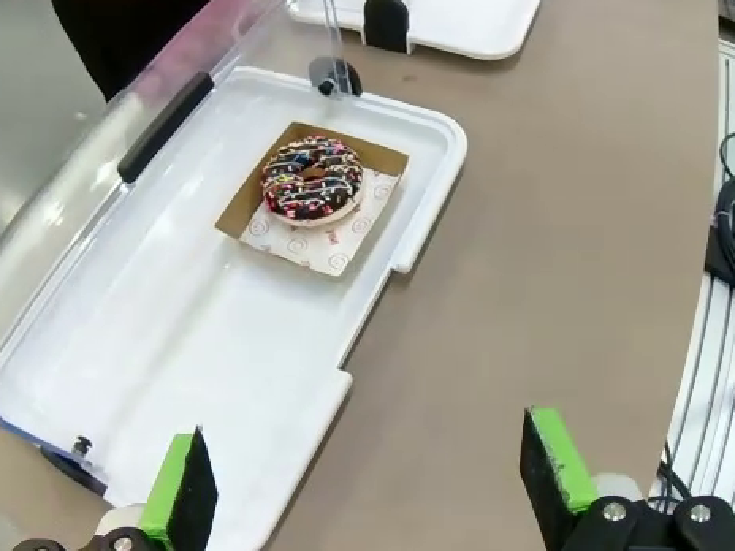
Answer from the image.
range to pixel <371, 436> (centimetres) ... 43
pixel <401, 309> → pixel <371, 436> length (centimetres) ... 11
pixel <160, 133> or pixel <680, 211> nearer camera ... pixel <160, 133>
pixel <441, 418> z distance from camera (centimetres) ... 43
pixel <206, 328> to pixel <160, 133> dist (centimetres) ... 20
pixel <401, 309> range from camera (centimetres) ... 48
